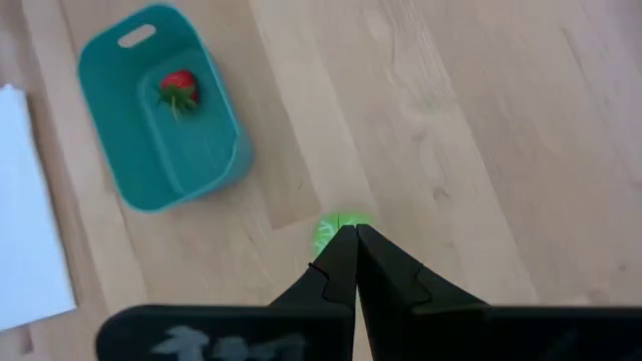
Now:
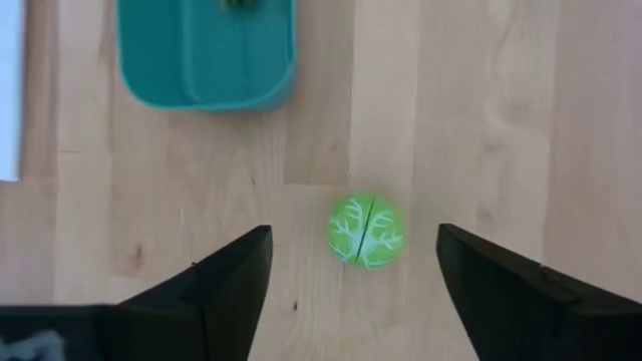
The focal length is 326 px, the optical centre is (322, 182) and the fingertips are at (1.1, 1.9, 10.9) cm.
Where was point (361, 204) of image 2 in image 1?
[330, 222]
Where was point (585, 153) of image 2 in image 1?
[493, 112]
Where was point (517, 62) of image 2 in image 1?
[411, 66]
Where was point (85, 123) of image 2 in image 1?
[112, 244]
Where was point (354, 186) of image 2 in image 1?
[326, 209]
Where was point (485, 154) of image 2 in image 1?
[417, 145]
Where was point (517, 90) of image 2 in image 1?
[420, 87]
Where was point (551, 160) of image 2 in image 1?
[470, 128]
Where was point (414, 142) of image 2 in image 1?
[360, 158]
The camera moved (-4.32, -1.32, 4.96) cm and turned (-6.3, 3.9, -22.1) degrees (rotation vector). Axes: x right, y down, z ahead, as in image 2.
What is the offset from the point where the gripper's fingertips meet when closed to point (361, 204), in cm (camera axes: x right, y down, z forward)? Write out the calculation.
In image 1: (330, 222)
Lens distortion: small
With the camera's turn undone = (330, 222) rotated by (6.3, -3.9, 22.1) degrees = (300, 183)
Disparity in x = 300 - 361 = -61 px
Pixels from centre = 300 - 322 = -22 px
Depth = (focal length · move right - pixels from centre · move ahead) / disparity = (326 · (-4.32) - (-22) · 4.96) / (-61) = (-1408.32 - (-109.12)) / (-61) = -1299.2 / (-61) = 21.3 cm
Right of the camera = (x - centre x) · depth / focal length = (361 - 322) · 21.3 / 326 = 2.5 cm
Down from the camera = (y - centre y) · depth / focal length = (204 - 182) · 21.3 / 326 = 1.4 cm
From the fingertips = (right, down, depth) - fingertips = (2.5, 1.4, 21.3) - (1.1, 1.9, 10.9) = (1.4, -0.5, 10.4) cm
Between the fingers? no
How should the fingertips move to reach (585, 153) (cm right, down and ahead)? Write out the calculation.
In image 1: (493, 112)
Lens distortion: small
With the camera's turn undone = (493, 112) rotated by (6.3, -3.9, 22.1) degrees = (489, 143)
Disparity in x = 489 - 585 = -96 px
Pixels from centre = 489 - 322 = 167 px
Depth = (focal length · move right - pixels from centre · move ahead) / disparity = (326 · (-4.32) - 167 · 4.96) / (-96) = (-1408.32 - 828.32) / (-96) = -2236.64 / (-96) = 23.3 cm
Right of the camera ≈ 19.0 cm
Down from the camera ≈ -2.1 cm
From the fingertips = (right, down, depth) - fingertips = (19.0, -2.1, 23.3) - (1.1, 1.9, 10.9) = (17.9, -4.0, 12.4) cm
Between the fingers? no
